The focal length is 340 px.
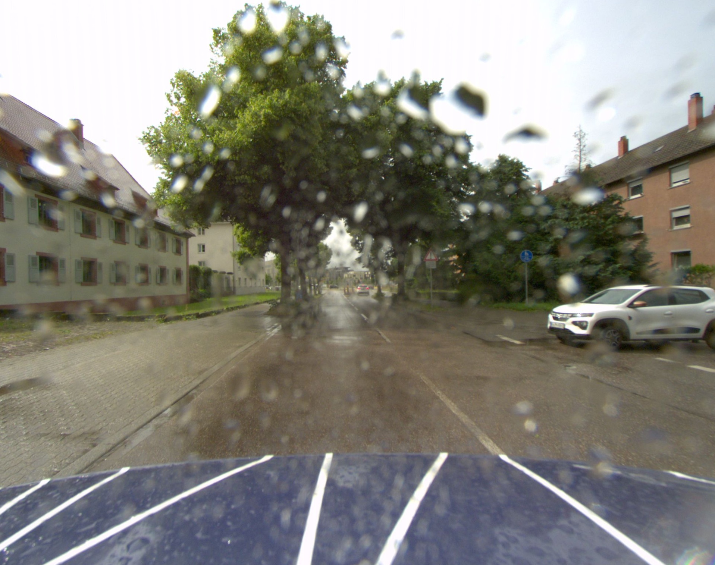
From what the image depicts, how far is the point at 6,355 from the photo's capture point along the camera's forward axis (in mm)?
6809

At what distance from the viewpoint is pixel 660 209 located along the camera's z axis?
24.8 meters

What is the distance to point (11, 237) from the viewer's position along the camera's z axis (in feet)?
48.3

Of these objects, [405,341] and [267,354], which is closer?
[267,354]

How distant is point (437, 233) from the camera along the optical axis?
84.7 ft

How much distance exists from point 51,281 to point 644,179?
38615 mm

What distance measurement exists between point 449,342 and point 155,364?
24.0ft

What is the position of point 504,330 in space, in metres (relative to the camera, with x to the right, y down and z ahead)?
(4.80, 1.63, 11.79)

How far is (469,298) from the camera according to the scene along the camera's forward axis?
23714mm

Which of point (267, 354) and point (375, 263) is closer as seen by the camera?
point (267, 354)

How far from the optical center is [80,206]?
19207 mm

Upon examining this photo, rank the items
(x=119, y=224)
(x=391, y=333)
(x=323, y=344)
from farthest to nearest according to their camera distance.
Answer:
(x=119, y=224), (x=391, y=333), (x=323, y=344)

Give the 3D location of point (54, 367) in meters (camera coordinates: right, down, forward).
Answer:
(-5.93, 1.67, 6.13)

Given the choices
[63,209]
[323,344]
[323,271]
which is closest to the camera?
[323,344]

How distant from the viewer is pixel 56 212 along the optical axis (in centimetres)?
1734

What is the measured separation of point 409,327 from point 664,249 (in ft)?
74.2

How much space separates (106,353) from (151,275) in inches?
891

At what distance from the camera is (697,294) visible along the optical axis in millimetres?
8283

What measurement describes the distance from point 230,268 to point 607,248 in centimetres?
4662

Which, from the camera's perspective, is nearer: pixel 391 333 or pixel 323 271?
pixel 391 333

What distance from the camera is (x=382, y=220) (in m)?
31.2

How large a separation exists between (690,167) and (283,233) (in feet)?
83.0

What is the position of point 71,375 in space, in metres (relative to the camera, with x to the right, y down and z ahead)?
(-5.21, 1.69, 5.73)
